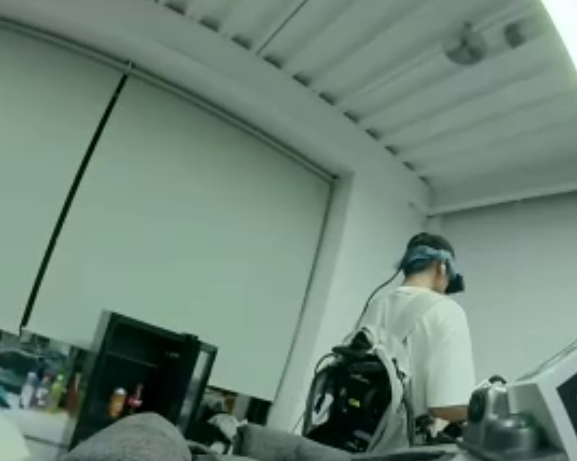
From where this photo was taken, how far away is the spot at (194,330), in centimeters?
Looks like 181.2 cm.
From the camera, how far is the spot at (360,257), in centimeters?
Somewhere near 246.4 cm.
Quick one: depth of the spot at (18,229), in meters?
Estimated at 1.310 m.
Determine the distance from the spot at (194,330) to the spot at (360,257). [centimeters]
~131.3 cm
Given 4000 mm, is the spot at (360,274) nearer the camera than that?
Yes.
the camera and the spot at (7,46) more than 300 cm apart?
No.
